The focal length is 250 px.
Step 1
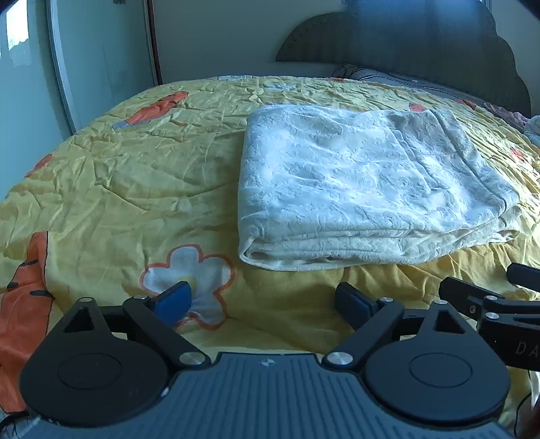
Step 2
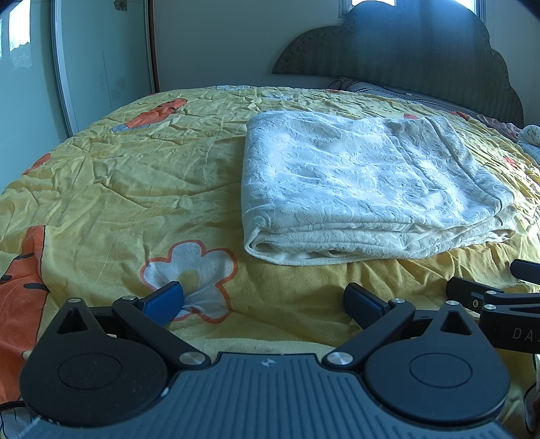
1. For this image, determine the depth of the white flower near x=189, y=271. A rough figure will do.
6 in
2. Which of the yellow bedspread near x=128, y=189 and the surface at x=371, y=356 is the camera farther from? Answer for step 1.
the yellow bedspread near x=128, y=189
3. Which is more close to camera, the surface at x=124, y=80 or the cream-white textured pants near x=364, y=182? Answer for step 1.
the cream-white textured pants near x=364, y=182
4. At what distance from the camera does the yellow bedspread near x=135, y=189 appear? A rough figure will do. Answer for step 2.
9 in
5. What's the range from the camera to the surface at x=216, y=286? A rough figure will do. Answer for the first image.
6 in
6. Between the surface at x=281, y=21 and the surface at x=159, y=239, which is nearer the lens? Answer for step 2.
the surface at x=159, y=239
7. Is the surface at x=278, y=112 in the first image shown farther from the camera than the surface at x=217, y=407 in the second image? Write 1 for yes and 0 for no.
1
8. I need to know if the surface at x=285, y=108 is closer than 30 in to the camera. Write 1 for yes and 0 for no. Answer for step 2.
1
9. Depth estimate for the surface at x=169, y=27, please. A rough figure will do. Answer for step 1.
41 in
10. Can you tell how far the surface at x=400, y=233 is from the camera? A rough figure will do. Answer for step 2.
6 in
